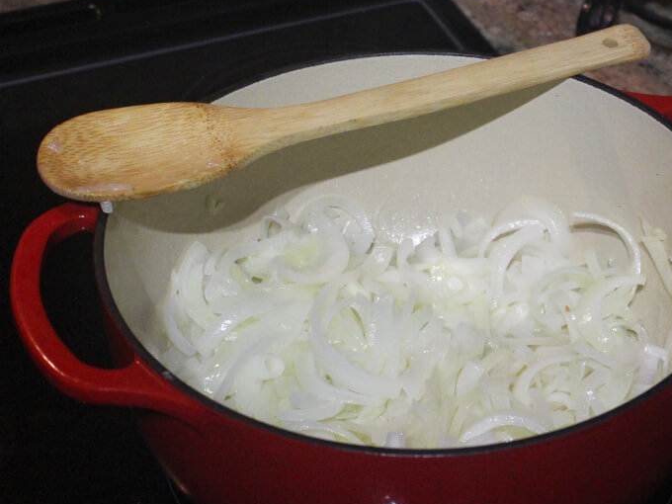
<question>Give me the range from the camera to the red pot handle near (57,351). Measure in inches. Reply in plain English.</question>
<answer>24.1 in, roughly.</answer>
